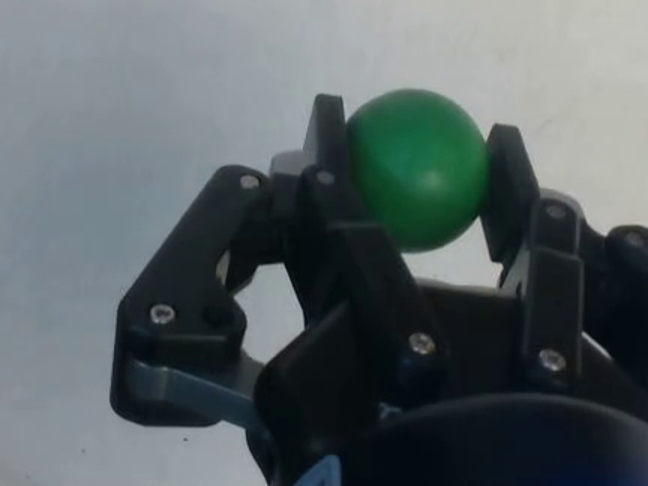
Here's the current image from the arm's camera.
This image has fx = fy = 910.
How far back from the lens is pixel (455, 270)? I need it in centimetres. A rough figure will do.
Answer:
50 cm
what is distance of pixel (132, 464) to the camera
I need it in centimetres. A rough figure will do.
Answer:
60 cm
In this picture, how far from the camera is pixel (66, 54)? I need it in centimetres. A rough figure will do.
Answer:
44 cm
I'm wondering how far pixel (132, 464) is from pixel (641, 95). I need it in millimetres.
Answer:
388 mm
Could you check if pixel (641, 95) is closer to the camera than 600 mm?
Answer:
yep
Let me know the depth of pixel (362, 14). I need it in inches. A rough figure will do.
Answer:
17 in
